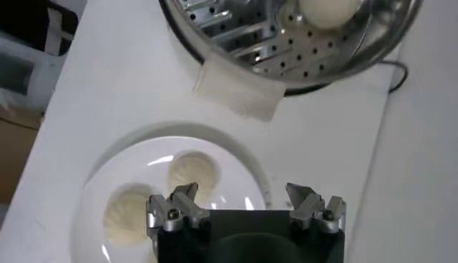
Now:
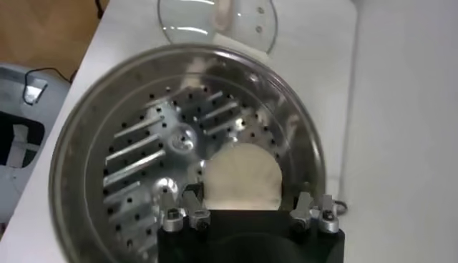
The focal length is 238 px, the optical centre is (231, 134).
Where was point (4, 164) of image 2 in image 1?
[43, 49]
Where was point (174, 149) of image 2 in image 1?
out of view
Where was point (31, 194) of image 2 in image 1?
[88, 25]
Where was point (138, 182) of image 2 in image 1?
out of view
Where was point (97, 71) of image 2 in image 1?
out of view
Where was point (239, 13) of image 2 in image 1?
out of view
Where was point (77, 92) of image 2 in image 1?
out of view
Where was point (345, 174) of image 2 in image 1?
[403, 54]
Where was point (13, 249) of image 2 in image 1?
[76, 74]
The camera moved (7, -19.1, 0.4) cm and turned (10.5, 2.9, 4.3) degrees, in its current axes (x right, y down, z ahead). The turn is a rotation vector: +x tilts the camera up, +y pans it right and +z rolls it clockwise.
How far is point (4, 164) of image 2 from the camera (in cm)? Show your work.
In image 1: (43, 49)
Lens distortion: small
Corrected for the turn = (43, 49) rotated by (-10.5, -2.9, -4.3) degrees = (27, 108)
Disparity in y = 108 - 164 = -56 px
Pixels from centre = 108 - 134 = -26 px
Depth = (focal length * move down - pixels from centre * move ahead) / disparity = (238 * (-19.1) - (-26) * 0.4) / (-56) = (-4545.8 - (-10.4)) / (-56) = -4535.4 / (-56) = 81.0 cm
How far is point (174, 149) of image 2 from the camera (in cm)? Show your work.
In image 1: out of view, so can't triangulate
Depth by eye ~ 32.3 cm
